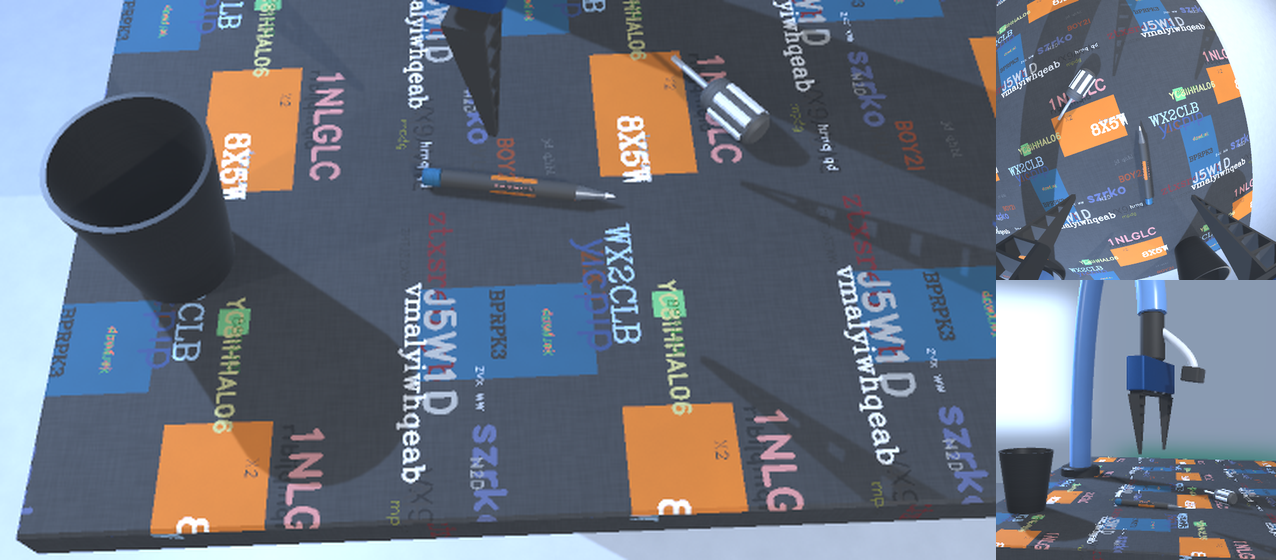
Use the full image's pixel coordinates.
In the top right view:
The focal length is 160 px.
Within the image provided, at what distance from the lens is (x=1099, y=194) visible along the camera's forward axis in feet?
0.677

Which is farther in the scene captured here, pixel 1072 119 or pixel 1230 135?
pixel 1230 135

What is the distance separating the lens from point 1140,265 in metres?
0.233

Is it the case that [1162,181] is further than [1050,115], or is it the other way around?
[1162,181]

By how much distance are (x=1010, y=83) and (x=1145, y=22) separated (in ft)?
0.736

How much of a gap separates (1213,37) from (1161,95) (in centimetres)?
14.5

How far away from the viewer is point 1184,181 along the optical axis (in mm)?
216

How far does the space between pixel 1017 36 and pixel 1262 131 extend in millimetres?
1895

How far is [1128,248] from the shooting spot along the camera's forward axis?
0.224 m

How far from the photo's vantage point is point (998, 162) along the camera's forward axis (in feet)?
0.605

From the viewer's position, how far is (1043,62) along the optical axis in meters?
0.176

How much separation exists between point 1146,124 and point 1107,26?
0.502ft

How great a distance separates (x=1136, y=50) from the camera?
18.8 cm

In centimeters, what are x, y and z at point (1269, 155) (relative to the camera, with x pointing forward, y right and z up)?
(132.2, 152.4, -17.8)

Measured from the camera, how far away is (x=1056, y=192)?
0.657 ft

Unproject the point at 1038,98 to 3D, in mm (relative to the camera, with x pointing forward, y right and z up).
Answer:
(182, -134, 58)
